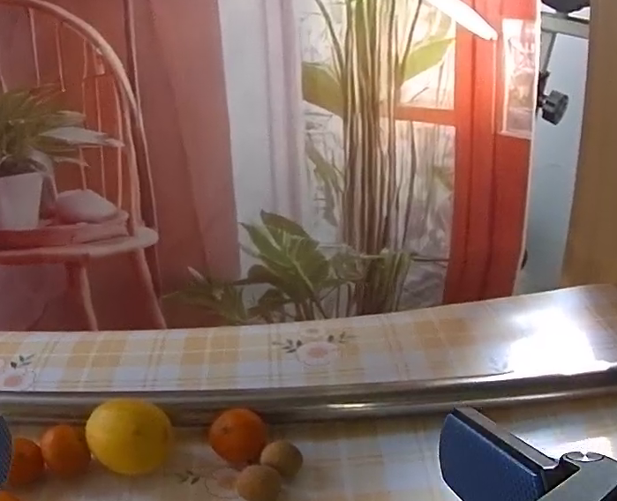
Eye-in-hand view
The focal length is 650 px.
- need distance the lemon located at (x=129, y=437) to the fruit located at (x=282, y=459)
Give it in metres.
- 0.104 metres
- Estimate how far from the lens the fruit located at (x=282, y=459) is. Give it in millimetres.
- 428 millimetres
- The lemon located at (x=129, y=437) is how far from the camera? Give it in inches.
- 16.3 inches
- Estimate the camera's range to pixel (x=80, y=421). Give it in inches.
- 18.4 inches
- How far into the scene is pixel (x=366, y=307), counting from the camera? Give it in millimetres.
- 908 millimetres
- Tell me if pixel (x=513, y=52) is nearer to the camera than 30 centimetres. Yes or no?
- No
